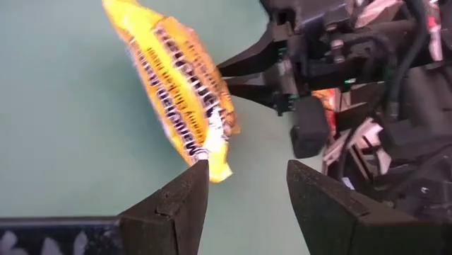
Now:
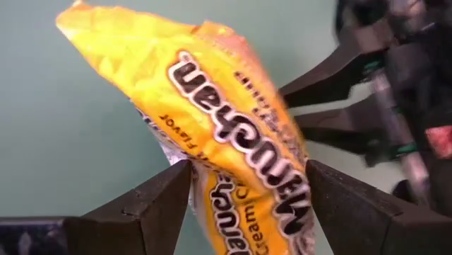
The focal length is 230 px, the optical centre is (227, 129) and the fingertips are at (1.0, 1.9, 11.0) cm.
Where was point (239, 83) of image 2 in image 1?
[187, 46]
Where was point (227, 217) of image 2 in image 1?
[181, 125]
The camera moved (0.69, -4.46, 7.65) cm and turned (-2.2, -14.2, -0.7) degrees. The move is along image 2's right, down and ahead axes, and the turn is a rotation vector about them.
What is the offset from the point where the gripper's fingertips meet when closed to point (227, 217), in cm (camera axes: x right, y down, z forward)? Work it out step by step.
In image 1: (181, 125)
Lens distortion: small
With the camera's turn undone = (181, 125) rotated by (2.2, 14.2, 0.7) degrees = (239, 116)
Disparity in y = 116 - 217 = -101 px
Pixels from centre = 116 - 129 = -13 px
Depth = (focal length · move down - pixels from centre · move ahead) / disparity = (230 · (-4.46) - (-13) · 7.65) / (-101) = (-1025.8 - (-99.45)) / (-101) = -926.35 / (-101) = 9.2 cm
Right of the camera = (x - centre x) · depth / focal length = (227 - 227) · 9.2 / 230 = 0.0 cm
Down from the camera = (y - centre y) · depth / focal length = (217 - 129) · 9.2 / 230 = 3.5 cm
Offset = (right, down, depth) - fingertips = (0.0, 3.5, 9.2) - (1.0, 1.9, 11.0) = (-1.0, 1.6, -1.8) cm
Would the fingertips close on that exact spot? yes
